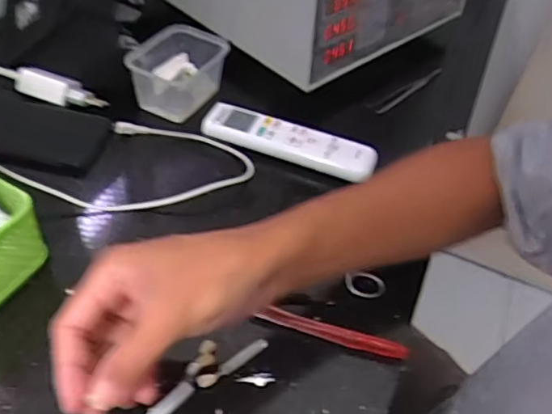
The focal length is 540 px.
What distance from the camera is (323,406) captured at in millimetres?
361

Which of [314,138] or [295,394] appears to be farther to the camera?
[314,138]

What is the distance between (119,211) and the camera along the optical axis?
0.460 m

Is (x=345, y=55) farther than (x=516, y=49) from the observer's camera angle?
No

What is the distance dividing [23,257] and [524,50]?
2.969 ft

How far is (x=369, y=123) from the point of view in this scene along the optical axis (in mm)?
632

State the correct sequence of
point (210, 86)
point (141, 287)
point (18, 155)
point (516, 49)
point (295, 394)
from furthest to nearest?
point (516, 49) → point (210, 86) → point (18, 155) → point (295, 394) → point (141, 287)

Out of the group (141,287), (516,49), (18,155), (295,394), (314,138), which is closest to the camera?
(141,287)

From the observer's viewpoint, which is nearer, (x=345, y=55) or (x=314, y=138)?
(x=314, y=138)

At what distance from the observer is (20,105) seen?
540 millimetres

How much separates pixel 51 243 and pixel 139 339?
188 millimetres

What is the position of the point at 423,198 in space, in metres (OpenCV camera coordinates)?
(0.102, -0.006, 0.376)

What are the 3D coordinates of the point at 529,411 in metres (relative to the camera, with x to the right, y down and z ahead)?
(0.152, 0.122, 0.327)

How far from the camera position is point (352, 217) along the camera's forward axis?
0.341m

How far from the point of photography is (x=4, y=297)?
0.387m

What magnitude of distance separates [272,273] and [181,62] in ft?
1.259

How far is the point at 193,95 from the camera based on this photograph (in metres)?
0.616

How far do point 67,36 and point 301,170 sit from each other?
0.306 meters

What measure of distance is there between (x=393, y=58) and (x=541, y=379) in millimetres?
474

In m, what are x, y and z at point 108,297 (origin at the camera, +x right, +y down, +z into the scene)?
(-0.092, 0.050, 0.294)

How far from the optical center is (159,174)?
1.708 feet

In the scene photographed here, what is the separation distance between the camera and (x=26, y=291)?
1.315ft

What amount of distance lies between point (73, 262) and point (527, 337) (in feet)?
1.108
